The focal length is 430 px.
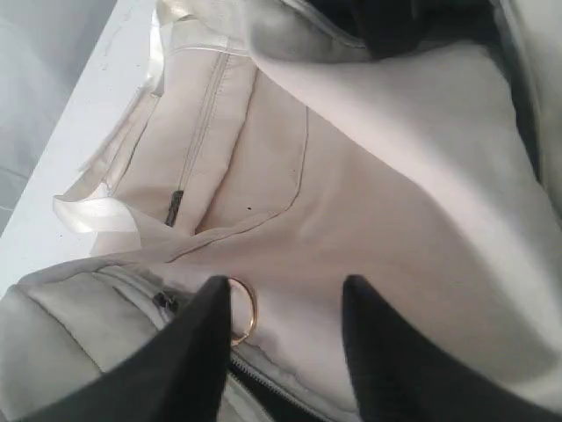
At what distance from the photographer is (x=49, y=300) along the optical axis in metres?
0.219

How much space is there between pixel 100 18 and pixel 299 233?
49.5 centimetres

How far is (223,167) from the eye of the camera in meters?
0.348

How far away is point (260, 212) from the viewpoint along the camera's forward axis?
32.5 centimetres

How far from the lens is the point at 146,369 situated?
2.89 inches

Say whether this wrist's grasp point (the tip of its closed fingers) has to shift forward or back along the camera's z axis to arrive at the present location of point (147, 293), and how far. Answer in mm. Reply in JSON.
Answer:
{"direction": "forward", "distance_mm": 102}

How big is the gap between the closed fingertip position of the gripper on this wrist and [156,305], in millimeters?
120

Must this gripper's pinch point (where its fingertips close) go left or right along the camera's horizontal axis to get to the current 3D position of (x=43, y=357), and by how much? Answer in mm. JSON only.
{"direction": "left", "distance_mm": 112}

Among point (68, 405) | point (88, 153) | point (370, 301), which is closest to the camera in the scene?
point (68, 405)

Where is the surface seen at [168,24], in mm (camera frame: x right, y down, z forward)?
(-110, -165, 428)

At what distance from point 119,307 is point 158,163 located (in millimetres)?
176

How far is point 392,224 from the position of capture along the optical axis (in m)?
0.275

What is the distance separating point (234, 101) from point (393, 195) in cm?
16.2

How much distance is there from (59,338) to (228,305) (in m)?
0.140

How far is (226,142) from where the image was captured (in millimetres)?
356

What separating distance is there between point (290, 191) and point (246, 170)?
0.044 metres

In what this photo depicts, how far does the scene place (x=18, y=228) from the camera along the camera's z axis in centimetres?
51.4

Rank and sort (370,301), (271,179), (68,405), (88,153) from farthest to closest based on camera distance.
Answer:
1. (88,153)
2. (271,179)
3. (370,301)
4. (68,405)

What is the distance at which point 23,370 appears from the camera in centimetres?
19.9

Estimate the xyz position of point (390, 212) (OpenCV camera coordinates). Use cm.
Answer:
(7.1, 1.3, 27.9)

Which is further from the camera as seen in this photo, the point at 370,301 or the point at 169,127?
the point at 169,127

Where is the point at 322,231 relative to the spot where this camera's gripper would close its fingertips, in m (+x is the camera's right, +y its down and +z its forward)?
(0.028, -0.005, 0.174)

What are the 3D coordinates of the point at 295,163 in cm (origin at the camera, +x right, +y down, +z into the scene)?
(1.2, -2.2, 33.2)

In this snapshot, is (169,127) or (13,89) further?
(13,89)

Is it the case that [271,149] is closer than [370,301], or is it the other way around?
[370,301]

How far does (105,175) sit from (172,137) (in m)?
0.088

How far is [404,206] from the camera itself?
10.84 inches
